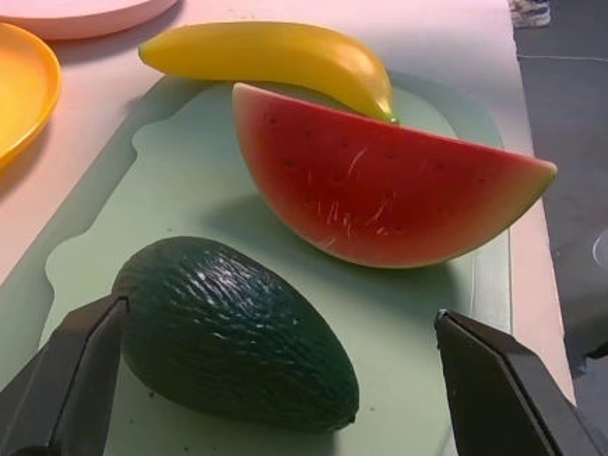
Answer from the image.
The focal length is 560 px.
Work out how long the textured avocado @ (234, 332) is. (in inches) Around 3.4 inches
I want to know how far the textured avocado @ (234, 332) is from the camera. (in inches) Around 6.3 inches
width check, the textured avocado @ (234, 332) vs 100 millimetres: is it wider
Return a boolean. False
